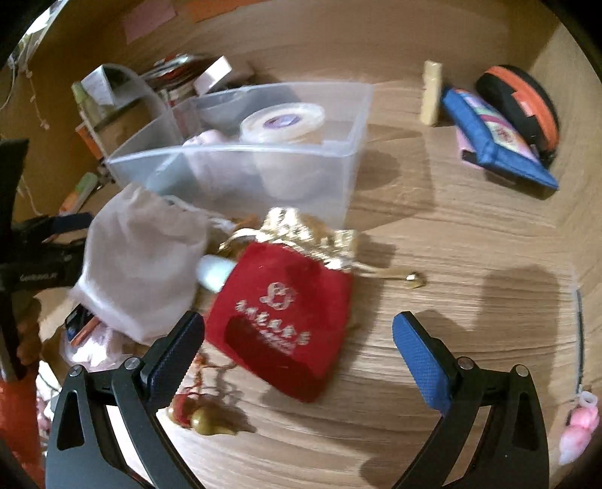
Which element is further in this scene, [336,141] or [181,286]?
[336,141]

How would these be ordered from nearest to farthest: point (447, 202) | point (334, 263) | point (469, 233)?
point (334, 263) < point (469, 233) < point (447, 202)

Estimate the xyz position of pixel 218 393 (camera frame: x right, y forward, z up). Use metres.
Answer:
(-0.045, 0.110, -0.082)

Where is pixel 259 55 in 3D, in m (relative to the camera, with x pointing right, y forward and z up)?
(-0.062, 0.278, 0.319)

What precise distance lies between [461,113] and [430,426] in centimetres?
30.3

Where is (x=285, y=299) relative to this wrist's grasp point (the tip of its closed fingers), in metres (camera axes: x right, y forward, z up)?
(-0.007, -0.013, 0.012)

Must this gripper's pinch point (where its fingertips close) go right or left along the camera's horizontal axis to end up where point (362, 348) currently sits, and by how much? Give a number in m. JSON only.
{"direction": "right", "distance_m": 0.035}

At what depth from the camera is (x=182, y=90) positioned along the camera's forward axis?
0.26 meters

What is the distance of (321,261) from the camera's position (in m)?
0.12

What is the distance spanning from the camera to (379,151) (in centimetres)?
23.2

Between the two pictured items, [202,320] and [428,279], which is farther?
[428,279]

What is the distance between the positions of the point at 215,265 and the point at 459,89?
37.6 cm

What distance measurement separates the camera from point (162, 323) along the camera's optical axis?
126 millimetres

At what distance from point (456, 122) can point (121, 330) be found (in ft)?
1.27

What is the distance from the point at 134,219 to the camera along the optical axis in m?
0.12

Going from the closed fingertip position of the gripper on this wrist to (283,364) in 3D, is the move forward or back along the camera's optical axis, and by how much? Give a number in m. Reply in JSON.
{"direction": "back", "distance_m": 0.023}

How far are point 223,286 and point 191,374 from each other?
2.39 inches

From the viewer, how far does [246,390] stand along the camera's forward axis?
0.11 meters

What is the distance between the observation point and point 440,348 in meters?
0.07

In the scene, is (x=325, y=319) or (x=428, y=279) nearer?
(x=325, y=319)

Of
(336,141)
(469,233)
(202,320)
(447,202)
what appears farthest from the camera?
(336,141)

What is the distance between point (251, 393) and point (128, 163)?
21.8 cm

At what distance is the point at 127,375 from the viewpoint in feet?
0.17

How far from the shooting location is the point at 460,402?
45 mm

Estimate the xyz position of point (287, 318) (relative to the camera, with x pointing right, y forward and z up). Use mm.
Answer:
(-5, 113, -34)

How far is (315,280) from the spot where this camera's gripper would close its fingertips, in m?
0.03

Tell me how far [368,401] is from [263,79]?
438mm
